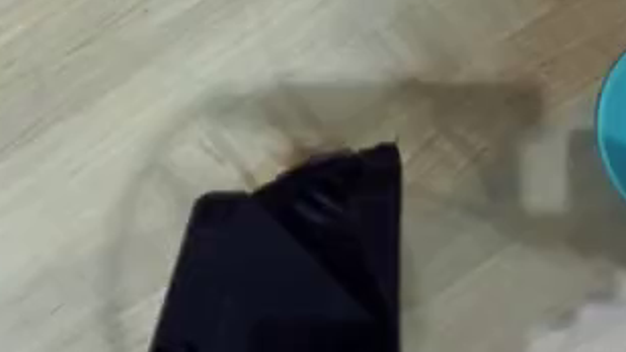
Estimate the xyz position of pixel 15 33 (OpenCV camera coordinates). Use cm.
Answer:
(-15.3, -7.5, 39.9)

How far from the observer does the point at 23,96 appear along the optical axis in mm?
399

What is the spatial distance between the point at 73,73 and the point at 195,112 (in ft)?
0.215

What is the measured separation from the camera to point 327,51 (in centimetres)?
39.0

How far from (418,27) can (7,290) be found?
9.80 inches

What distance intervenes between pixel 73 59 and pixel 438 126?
193mm

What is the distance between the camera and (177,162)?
15.52 inches

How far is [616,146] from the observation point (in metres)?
0.375

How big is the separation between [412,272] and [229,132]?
0.120 metres

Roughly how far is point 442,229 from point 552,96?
9.3 cm

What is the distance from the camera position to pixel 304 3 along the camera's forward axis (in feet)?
1.280

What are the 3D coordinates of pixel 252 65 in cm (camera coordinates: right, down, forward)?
(-3.1, -5.8, 39.2)

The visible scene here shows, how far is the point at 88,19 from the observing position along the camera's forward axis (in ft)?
1.302

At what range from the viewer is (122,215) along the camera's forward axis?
15.59 inches

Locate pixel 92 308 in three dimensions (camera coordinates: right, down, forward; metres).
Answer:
(-0.110, 0.066, 0.397)

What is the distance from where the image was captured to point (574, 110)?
38.3 centimetres

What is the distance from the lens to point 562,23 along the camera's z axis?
38.3 cm

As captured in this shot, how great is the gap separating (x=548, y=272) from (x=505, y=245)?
0.026 meters
